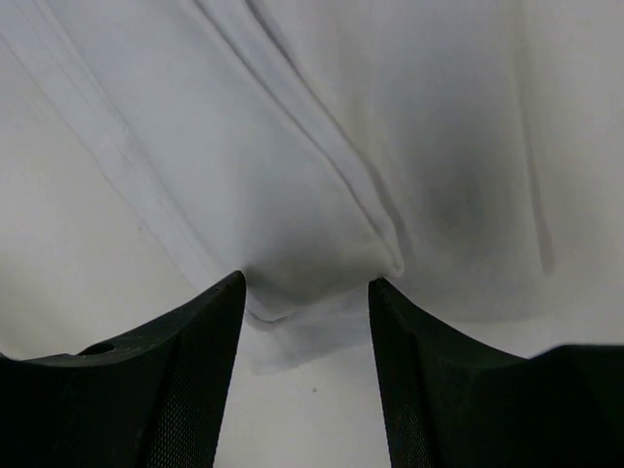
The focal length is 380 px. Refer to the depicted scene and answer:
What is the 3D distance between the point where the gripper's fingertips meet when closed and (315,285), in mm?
20

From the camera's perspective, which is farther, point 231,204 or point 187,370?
point 231,204

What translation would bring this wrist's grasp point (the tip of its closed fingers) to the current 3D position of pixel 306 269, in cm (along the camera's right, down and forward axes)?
(0.0, -0.3, 1.7)

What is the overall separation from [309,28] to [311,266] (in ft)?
0.298

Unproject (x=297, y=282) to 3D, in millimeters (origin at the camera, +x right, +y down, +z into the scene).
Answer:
(-10, 22, 169)

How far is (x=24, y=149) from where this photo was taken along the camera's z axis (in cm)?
17.6

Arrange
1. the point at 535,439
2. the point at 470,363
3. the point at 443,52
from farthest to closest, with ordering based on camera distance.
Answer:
the point at 443,52, the point at 470,363, the point at 535,439

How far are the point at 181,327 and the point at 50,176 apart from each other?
5.59 inches

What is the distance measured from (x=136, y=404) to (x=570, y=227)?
15.9cm

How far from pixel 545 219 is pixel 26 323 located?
29.9cm

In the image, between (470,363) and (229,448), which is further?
(229,448)

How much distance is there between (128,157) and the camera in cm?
16.7

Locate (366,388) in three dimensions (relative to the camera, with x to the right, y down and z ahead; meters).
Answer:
(0.026, 0.090, 0.217)

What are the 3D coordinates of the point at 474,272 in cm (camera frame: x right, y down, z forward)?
(6.6, 1.8, 16.4)

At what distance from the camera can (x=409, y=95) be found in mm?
129

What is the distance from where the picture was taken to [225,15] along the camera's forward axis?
0.122m

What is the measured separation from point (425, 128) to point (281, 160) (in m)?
0.054

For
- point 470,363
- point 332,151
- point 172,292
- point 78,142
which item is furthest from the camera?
point 172,292

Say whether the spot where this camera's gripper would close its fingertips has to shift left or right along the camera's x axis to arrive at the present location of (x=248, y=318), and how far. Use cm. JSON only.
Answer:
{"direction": "left", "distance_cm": 3.1}

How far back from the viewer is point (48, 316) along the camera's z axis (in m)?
0.235

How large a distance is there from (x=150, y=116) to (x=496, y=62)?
125 millimetres

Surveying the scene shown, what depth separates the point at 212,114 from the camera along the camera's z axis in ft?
0.467

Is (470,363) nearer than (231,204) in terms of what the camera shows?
Yes

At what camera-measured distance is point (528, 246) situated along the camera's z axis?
0.156 meters

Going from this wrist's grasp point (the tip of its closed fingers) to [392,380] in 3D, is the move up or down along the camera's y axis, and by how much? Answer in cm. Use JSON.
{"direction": "down", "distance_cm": 1.8}

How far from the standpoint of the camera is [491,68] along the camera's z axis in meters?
0.121

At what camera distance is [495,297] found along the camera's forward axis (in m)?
0.171
